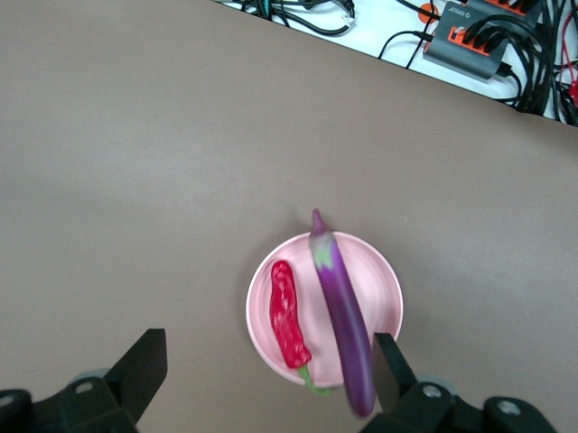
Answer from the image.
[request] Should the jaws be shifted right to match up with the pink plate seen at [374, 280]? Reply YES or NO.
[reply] YES
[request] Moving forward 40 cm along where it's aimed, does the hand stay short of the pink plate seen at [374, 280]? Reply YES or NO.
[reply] NO
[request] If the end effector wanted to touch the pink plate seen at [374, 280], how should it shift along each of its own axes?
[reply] Shift 11.8 cm right, 4.2 cm down and 29.3 cm forward.
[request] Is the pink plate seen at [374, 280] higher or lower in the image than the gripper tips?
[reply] In the image, the pink plate seen at [374, 280] appears higher than the gripper tips.
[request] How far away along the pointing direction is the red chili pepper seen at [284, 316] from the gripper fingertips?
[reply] 26.7 cm in the pointing direction.
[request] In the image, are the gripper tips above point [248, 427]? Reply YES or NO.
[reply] YES.
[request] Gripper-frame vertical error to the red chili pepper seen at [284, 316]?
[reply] The gripper should go 8.1 cm down.
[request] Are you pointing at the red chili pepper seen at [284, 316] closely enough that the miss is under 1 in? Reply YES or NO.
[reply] NO
